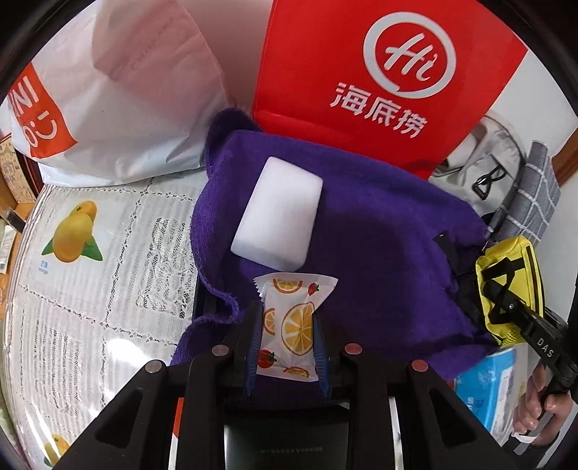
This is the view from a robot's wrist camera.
The estimated depth of pixel (x=249, y=166) from the camera is 17.9 centimeters.
Comparing pixel (x=242, y=185) with pixel (x=133, y=320), the nearer to the camera is pixel (x=133, y=320).
Between pixel (x=207, y=387) and pixel (x=143, y=139), the one that comes first in depth is pixel (x=207, y=387).
distance from pixel (x=133, y=320) to pixel (x=296, y=253) is roughly 13.1 centimeters
By my estimate, pixel (x=296, y=253) is 14.7 centimeters from the camera.
The distance between the lens and pixel (x=420, y=146) is 18.6 centimeters.
